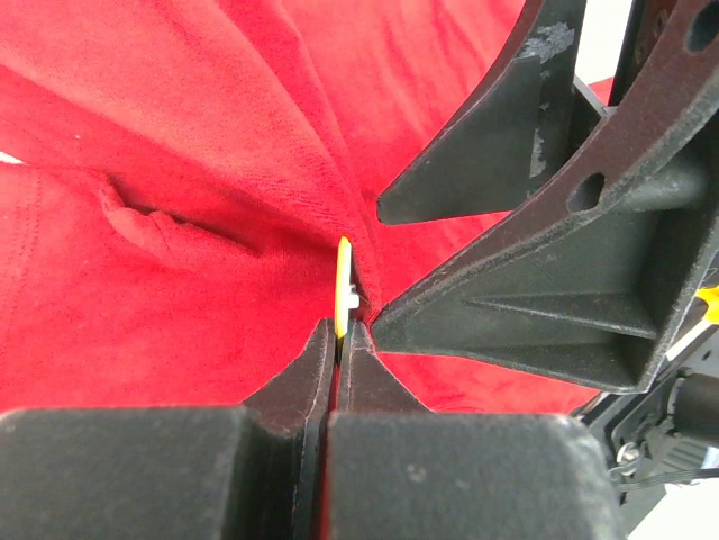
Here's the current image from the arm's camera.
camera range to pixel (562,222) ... 9.7 centimetres
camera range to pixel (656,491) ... 42.2 centimetres
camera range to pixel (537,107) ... 16.0 centimetres
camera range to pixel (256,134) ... 15.7 centimetres
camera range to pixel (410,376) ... 28.7 centimetres
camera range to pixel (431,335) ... 13.7 centimetres
